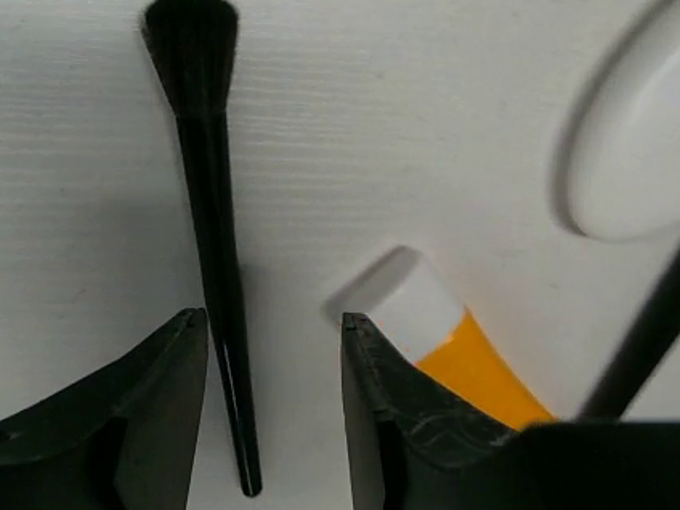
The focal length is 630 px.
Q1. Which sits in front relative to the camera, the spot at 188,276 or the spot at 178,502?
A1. The spot at 178,502

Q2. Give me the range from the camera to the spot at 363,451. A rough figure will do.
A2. 10 cm

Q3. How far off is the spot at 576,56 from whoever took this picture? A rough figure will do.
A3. 20 cm

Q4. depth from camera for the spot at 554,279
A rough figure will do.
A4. 23 cm

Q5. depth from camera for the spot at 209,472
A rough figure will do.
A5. 23 cm

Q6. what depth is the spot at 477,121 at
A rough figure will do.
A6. 20 cm

